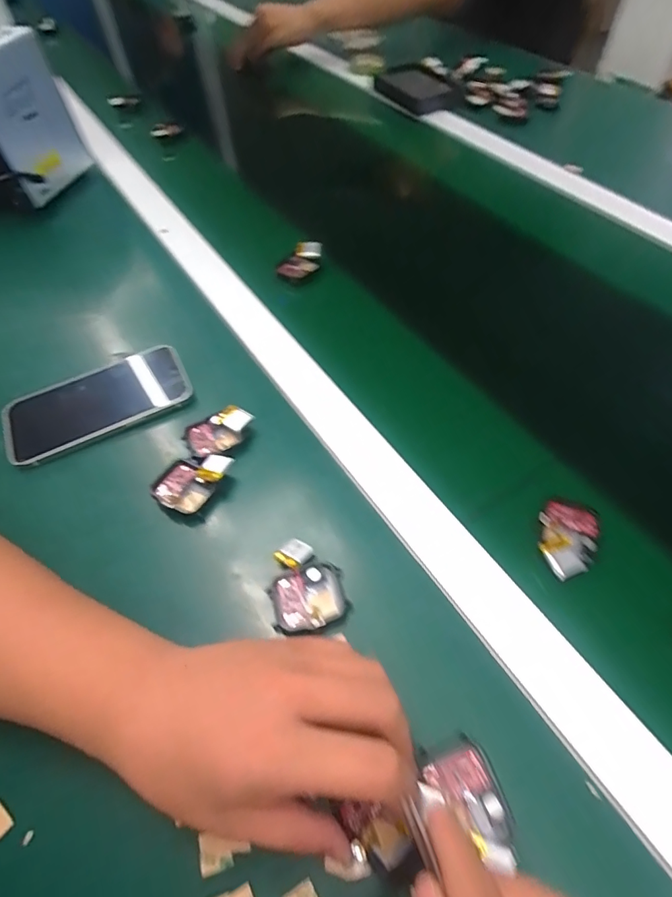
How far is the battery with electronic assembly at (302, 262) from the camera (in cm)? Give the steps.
Opposite edges: (320, 243), (286, 280)
Real span ≈ 5.3 cm
Span in pixels = √((320 - 286)² + (280 - 243)²) = 50 px
Focal length ≈ 470 px
Distance = focal length × real span / span in pixels = 470 × 5.3 / 50 = 49.8 cm
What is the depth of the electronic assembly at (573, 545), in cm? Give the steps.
Opposite edges: (563, 500), (563, 582)
Real span ≈ 5.3 cm
Span in pixels = 582 - 500 = 82 px
Distance = focal length × real span / span in pixels = 470 × 5.3 / 82 = 30.4 cm
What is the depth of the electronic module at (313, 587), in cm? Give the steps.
Opposite edges: (297, 539), (297, 636)
Real span ≈ 6.1 cm
Span in pixels = 636 - 539 = 97 px
Distance = focal length × real span / span in pixels = 470 × 6.1 / 97 = 29.6 cm
